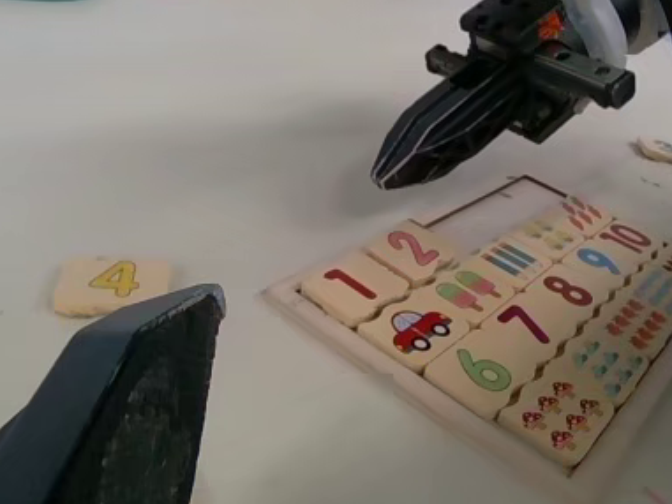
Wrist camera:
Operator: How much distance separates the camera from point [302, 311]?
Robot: around 25.0 centimeters
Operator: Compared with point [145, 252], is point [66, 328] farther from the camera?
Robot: no
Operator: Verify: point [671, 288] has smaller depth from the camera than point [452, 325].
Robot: no
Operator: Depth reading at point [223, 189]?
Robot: around 31.4 centimeters
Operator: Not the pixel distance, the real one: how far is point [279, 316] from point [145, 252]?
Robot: around 5.8 centimeters
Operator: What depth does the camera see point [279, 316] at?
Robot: around 24.7 centimeters
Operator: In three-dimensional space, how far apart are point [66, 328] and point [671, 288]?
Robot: around 24.6 centimeters
